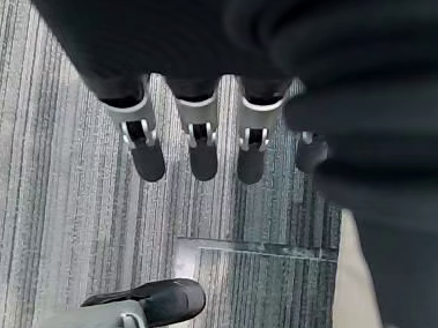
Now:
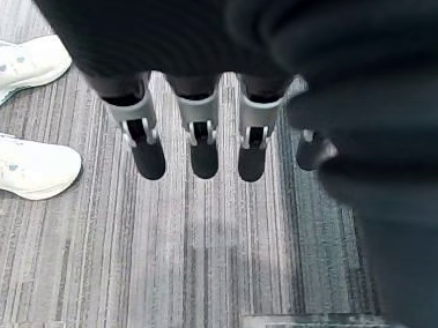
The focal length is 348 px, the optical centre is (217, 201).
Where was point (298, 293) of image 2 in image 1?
[239, 221]
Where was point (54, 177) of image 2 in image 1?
out of view
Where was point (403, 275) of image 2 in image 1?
on the gripper
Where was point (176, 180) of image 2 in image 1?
hidden
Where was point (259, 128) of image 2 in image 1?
on the gripper
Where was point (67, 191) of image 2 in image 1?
out of view
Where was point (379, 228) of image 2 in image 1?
on the gripper
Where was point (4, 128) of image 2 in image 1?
out of view
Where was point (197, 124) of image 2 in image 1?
on the gripper
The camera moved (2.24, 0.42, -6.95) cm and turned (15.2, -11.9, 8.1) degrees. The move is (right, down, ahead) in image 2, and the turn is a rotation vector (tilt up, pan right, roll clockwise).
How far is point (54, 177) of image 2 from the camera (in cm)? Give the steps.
Match in image 1: out of view, so can't triangulate
Estimated depth ≈ 64.0 cm
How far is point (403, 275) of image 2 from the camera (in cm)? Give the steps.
Match in image 1: it moves with the camera, so can't triangulate
Estimated depth ≈ 6.8 cm
